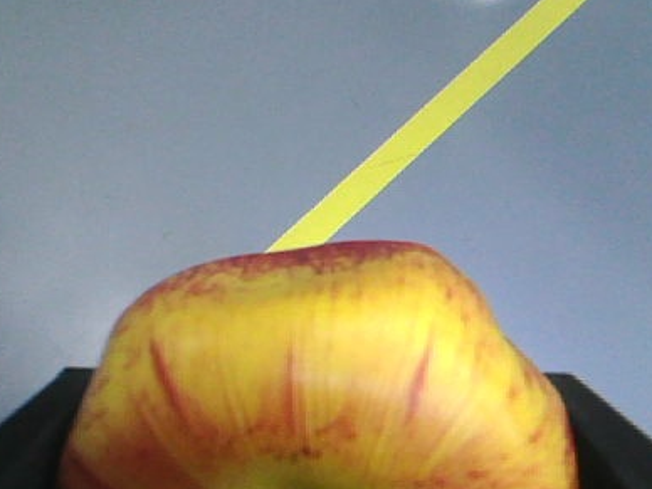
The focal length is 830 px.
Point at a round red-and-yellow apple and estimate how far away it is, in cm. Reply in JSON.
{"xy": [318, 459], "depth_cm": 9.1}
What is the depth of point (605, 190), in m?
1.205
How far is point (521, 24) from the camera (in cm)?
134.9
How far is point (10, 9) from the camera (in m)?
1.499
